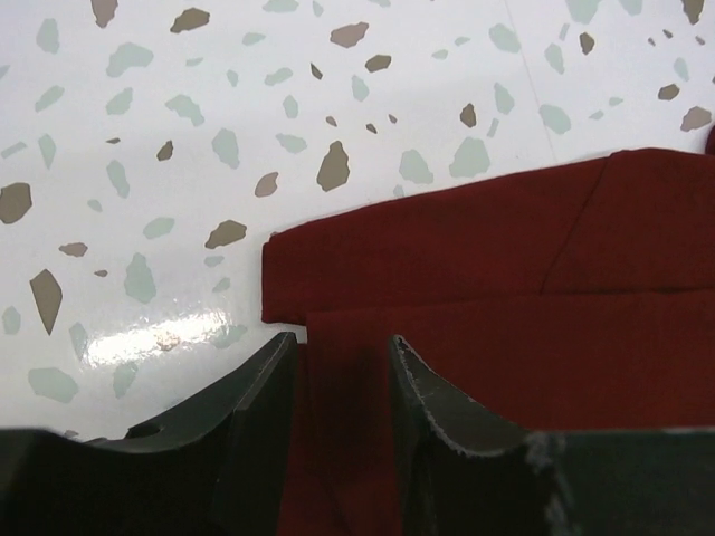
(1) camera to the maroon cloth seen at x=552, y=289 distance pls
(in centimeters)
Solution: The depth is 19.6 cm.
(2) can u tell if the maroon cloth seen at x=552, y=289 is left or right of gripper
Solution: Hmm, right.
